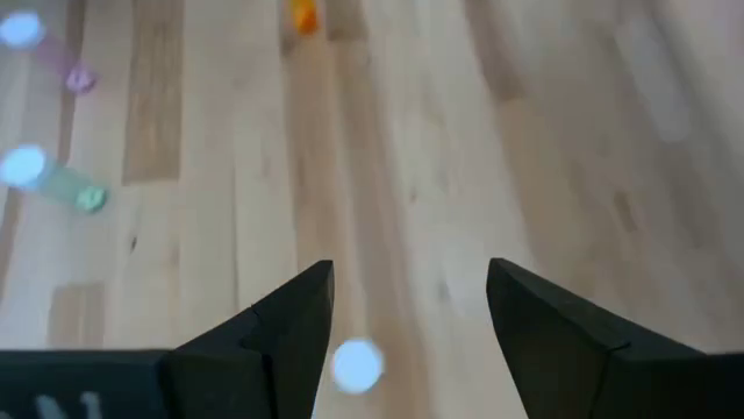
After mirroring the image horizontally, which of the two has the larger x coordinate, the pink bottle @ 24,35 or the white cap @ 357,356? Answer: The pink bottle
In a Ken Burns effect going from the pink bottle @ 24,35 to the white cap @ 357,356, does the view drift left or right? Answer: Right
